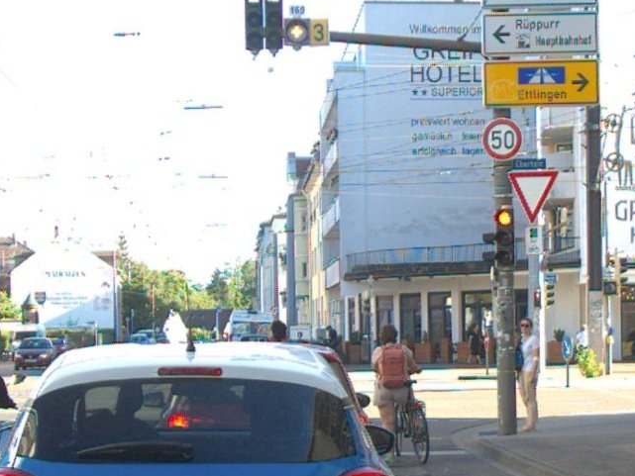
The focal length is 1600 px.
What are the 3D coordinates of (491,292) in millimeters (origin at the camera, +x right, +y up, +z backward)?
(7576, -2239, -69156)

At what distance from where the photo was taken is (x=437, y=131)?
245 ft

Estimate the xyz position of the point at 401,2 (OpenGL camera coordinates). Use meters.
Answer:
(3.94, 10.40, -74.81)

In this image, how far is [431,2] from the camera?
7483 centimetres

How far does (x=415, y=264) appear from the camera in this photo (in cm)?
6882

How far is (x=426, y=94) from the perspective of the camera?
74537mm

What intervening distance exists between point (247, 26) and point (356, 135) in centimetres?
5155

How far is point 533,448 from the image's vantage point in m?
19.4

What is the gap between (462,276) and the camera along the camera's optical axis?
7046 centimetres

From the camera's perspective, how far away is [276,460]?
18.5 ft

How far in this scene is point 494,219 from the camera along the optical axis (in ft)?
245

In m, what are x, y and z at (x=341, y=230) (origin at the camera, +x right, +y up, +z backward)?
(1.13, 0.36, -74.23)

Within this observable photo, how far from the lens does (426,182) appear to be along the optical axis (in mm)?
74362
